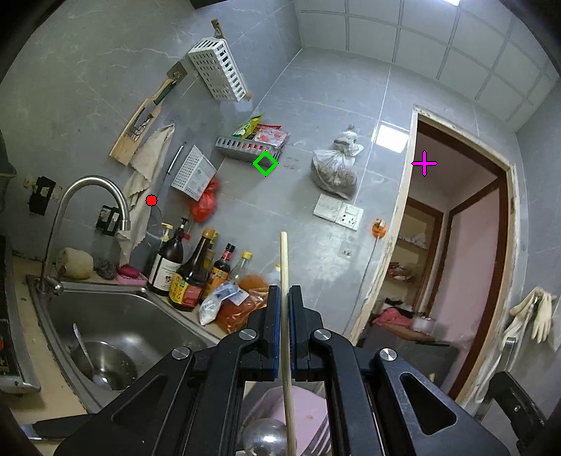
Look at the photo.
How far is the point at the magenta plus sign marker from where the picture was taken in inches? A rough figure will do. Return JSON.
{"result_in": 63}

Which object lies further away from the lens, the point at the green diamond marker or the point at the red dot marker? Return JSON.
{"result": "point at the green diamond marker"}

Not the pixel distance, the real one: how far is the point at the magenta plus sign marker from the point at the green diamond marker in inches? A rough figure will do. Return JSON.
{"result_in": 65}

